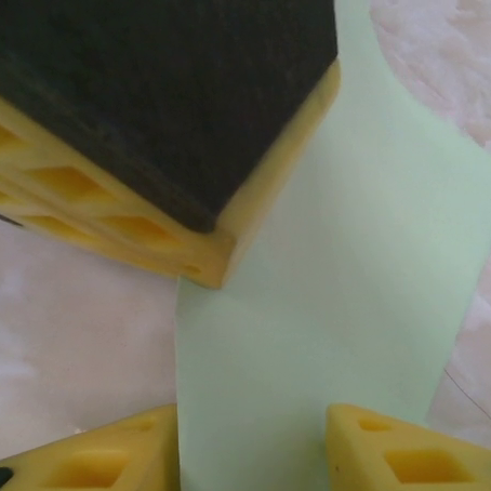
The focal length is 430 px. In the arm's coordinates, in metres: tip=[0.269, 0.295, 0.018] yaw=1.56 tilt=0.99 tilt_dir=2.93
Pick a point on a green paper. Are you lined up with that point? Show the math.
Green paper: pixel (343, 270)
Going straight down, the gripper lands at: (251, 428)
Offset right in the image ≈ 0.028 m
Offset up in the image ≈ 0.045 m
Image right, in the arm's axes = (cos(yaw), sin(yaw)) = (cos(1.56), sin(1.56)) = (0.011, 1.000)
Image up, in the arm's axes = (-sin(yaw), cos(yaw)) = (-1.000, 0.011)
Move = offset right × image right + offset up × image up = 0.028 × (0.011, 1.000) + 0.045 × (-1.000, 0.011) = (-0.045, 0.028) m
Target = tip + move = (0.269, 0.295) + (-0.045, 0.028) = (0.224, 0.323) m
Distance to move = √((-0.045)² + 0.028²) = 0.053 m
Lined up (within 0.02 m)? 0.053 ≥ 0.02, so no
